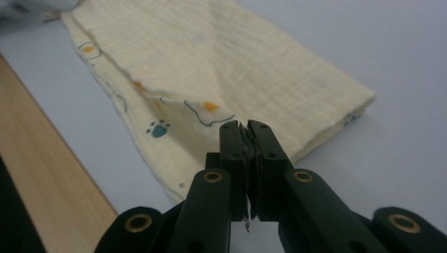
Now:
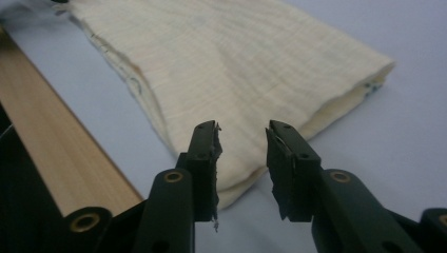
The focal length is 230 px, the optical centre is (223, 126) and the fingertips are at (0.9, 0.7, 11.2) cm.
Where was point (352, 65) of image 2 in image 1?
[340, 94]
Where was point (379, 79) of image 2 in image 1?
[360, 110]
